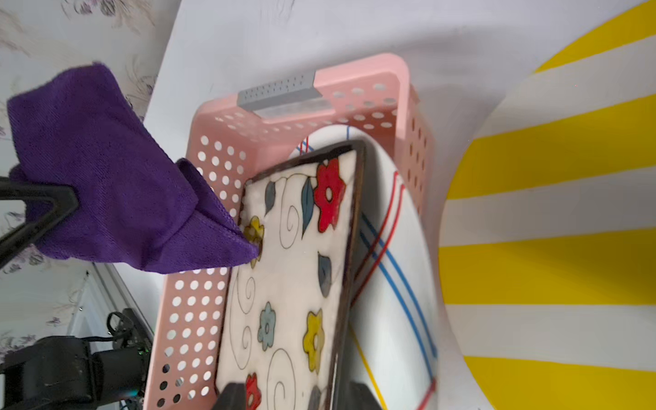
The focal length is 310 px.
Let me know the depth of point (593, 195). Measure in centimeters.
Roughly 19cm.
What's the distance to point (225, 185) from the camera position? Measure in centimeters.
Roughly 31cm.
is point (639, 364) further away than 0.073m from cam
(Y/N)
Y.
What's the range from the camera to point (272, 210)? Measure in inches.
Roughly 10in.
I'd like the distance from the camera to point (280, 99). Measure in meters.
Roughly 0.23m.
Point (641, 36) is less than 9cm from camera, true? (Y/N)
N.
